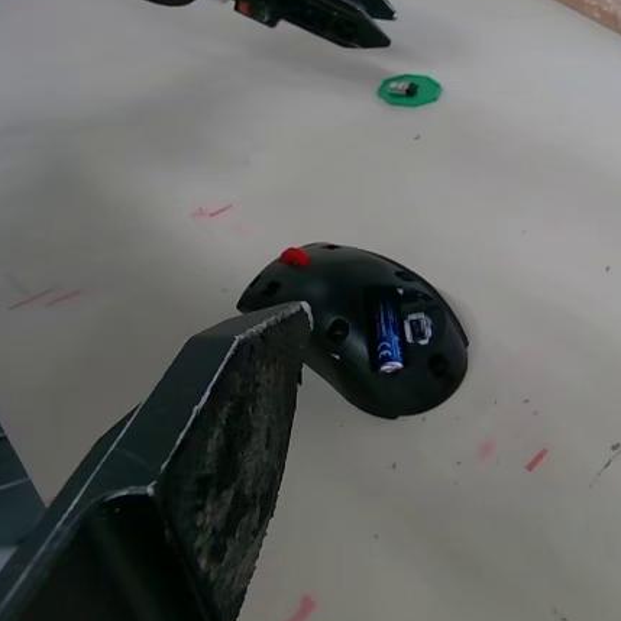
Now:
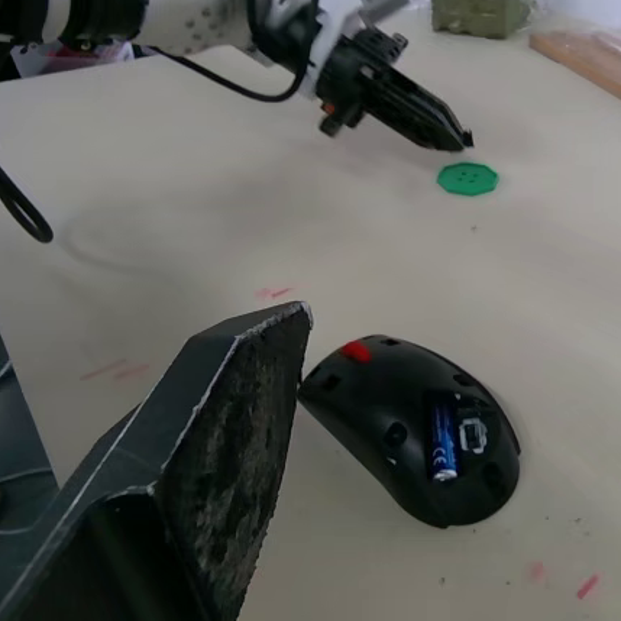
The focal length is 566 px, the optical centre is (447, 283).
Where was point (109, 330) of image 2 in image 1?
[35, 259]
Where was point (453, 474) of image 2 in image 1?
[399, 365]
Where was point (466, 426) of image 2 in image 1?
[411, 321]
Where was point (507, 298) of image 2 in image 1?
[452, 202]
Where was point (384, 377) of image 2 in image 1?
[324, 277]
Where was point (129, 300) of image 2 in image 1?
[55, 228]
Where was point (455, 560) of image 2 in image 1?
[405, 448]
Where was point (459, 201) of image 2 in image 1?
[400, 112]
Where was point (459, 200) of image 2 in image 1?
[400, 111]
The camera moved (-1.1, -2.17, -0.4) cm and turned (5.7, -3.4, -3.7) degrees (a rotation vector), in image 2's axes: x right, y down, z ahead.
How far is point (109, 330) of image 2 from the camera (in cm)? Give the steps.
Match in image 1: (35, 259)
Lens distortion: too large to triangulate
Depth ≈ 30.2 cm
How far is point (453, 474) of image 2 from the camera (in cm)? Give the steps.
Match in image 1: (399, 365)
Lens distortion: small
Corrected for the turn = (399, 365) rotated by (-5.7, 3.4, 3.7) degrees = (425, 421)
Disparity in y = 421 − 474 = -53 px
Pixels from centre = 421 − 283 = 138 px
Depth = (focal length × move down − pixels from centre × move ahead) ÷ disparity = (566 × (-2.17) − 138 × (-0.4)) ÷ (-53) = (-1228.22 − (-55.2)) ÷ (-53) = -1173.02 ÷ (-53) = 22.1 cm
